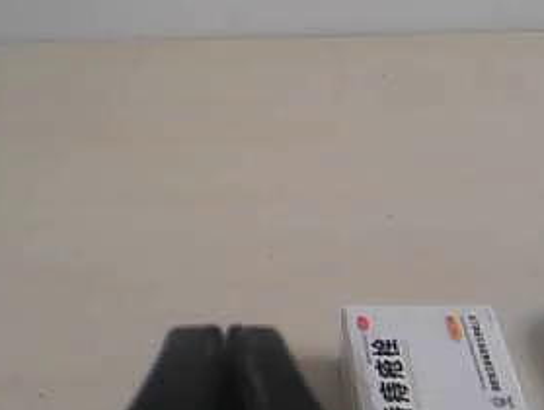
camera-to-point <461, 24> distance (centimetres): 67.2
depth to point <480, 323> (centimetres): 37.8
farther-by point <143, 180> vs point <273, 280> (centimetres): 7.3
range to point <314, 155> (centimetres): 54.3
point <488, 287> observed depth (centimetres): 44.3
point <84, 98> camera depth (centimetres): 60.4
point <143, 180> distance from point <84, 98> (centimetres): 11.0
